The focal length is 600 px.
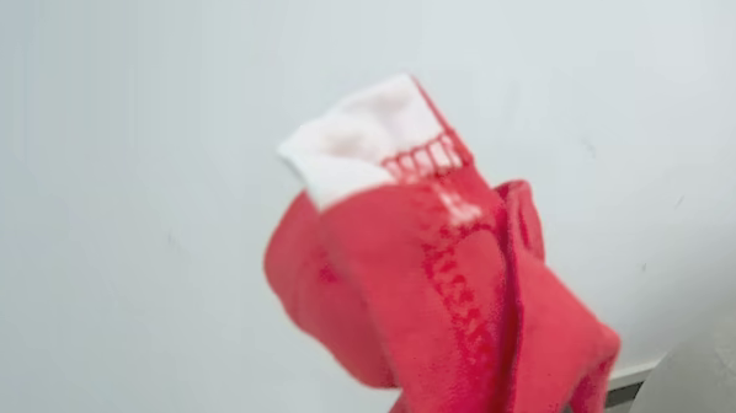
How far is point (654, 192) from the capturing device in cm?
72.4

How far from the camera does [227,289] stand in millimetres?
612

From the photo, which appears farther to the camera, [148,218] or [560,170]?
[560,170]

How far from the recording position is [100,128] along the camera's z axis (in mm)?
528

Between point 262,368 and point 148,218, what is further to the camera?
point 262,368

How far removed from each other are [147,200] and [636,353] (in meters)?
0.688

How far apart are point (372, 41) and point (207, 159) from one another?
6.92 inches

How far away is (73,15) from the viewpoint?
495mm

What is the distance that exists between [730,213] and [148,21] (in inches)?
28.93

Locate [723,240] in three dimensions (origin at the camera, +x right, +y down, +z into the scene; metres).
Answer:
(0.512, 0.043, 0.800)

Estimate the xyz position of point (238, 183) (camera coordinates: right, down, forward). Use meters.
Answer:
(-0.112, -0.018, 0.575)

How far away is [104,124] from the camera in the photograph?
1.732 ft

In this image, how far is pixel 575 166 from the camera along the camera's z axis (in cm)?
67.4

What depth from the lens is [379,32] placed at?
559mm

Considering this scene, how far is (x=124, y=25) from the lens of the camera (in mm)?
506

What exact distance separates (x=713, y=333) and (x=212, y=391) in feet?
1.717

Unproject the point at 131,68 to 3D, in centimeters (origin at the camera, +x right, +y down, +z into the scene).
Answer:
(-17.7, -10.3, 51.8)

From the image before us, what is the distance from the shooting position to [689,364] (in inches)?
20.96

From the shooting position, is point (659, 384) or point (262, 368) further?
point (262, 368)

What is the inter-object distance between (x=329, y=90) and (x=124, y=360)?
0.324m

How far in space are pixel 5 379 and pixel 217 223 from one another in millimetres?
237
